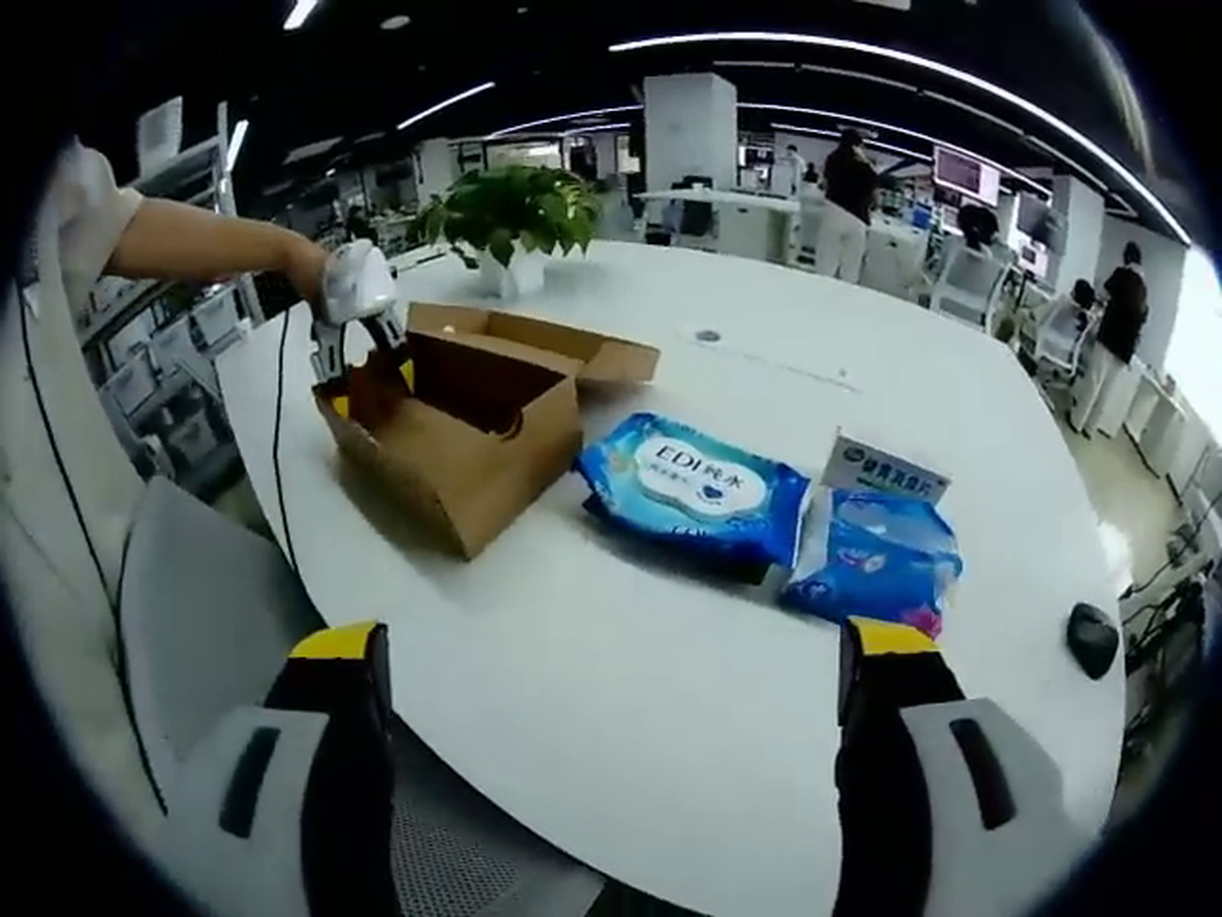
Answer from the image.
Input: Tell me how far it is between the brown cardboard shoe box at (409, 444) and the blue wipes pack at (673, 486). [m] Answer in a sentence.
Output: A straight line from the brown cardboard shoe box at (409, 444) to the blue wipes pack at (673, 486) would be 0.301 meters long.
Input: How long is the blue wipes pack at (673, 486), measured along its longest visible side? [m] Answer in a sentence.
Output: Taking its longest dimension, the blue wipes pack at (673, 486) measures about 0.172 meters.
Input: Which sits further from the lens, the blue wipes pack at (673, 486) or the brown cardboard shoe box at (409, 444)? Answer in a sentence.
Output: Comparing the blue wipes pack at (673, 486) and the brown cardboard shoe box at (409, 444), the more distant object is the brown cardboard shoe box.
